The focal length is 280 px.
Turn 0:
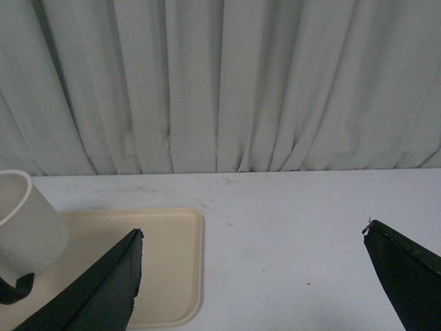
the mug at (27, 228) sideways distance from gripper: 0.208m to the left.
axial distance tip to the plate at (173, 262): 0.214m.
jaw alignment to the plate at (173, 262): 0.081m to the left, 0.263m down.
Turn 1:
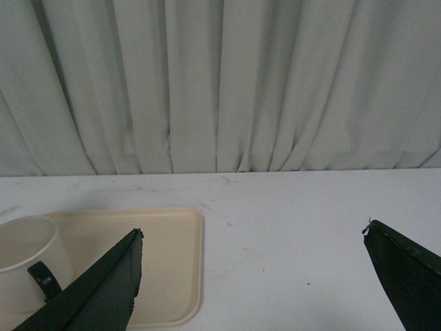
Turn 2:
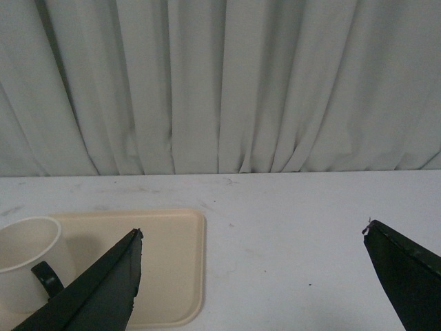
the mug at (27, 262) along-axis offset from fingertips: 0.138m.
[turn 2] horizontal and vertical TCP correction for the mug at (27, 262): 0.228m to the left, 0.177m down.
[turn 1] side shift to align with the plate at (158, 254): 0.106m to the left.
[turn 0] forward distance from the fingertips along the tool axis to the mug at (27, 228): 0.136m.
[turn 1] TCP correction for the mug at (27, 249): 0.287m to the left, 0.226m down.
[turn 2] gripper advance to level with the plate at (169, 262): 0.216m.
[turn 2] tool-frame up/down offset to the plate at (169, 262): 0.265m down.
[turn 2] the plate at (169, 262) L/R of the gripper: Left.
